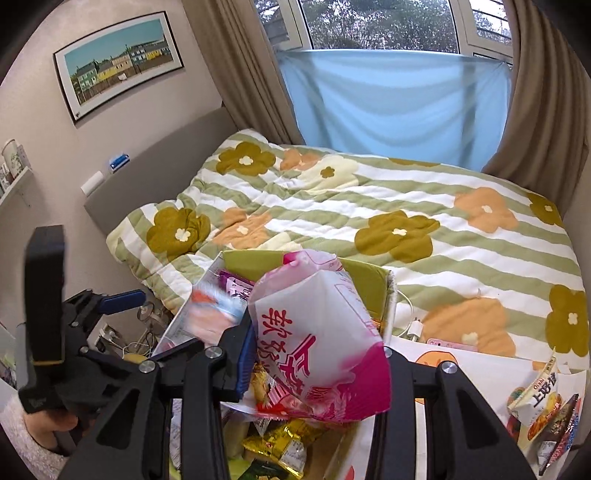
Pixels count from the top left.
range to the green-striped flower quilt @ (369, 207): 75.6 centimetres.
farther target (the spot at pixel (262, 315), the spot at pixel (200, 310)): The spot at pixel (200, 310).
the spot at pixel (167, 195) depth: 96.2 centimetres.
